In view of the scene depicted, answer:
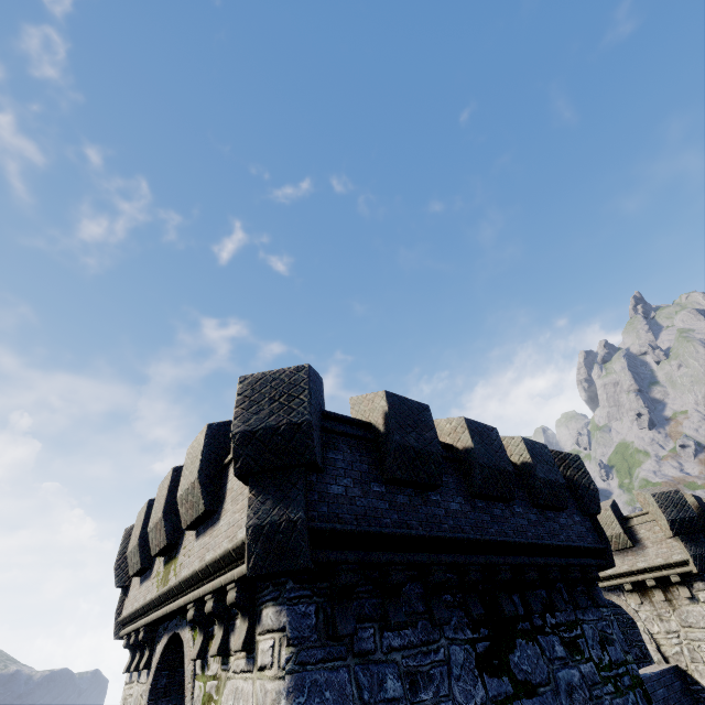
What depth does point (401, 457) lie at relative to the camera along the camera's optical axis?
6641 mm

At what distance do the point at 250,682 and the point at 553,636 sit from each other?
21.3 feet

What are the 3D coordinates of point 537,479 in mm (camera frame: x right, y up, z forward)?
(4821, -3325, 9211)

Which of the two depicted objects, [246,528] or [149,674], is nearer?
[246,528]

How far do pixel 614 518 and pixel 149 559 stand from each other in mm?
20178

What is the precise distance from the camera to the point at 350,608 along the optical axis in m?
5.25

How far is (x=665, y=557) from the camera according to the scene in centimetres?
1584

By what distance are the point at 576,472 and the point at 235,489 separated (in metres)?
10.5

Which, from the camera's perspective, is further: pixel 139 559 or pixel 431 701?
pixel 139 559

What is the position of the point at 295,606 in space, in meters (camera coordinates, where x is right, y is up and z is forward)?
(-0.80, -3.60, 5.00)

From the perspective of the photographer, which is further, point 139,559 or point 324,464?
point 139,559

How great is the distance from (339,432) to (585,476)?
9.16 m

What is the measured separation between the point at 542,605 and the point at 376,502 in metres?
5.20

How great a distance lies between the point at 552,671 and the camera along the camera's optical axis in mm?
6992

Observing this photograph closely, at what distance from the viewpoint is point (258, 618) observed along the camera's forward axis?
5.26 metres

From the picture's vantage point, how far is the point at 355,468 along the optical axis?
6.36 metres

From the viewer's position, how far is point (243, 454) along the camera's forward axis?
18.5ft

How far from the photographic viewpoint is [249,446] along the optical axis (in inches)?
224

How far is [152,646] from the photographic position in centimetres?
885

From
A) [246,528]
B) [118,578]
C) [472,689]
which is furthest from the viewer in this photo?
[118,578]

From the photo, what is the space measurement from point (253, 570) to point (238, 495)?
4.90 feet

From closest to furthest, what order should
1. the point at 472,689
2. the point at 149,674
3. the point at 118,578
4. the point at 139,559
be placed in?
the point at 472,689, the point at 149,674, the point at 139,559, the point at 118,578

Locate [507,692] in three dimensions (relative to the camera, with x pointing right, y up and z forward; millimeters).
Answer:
(2691, -5909, 6129)
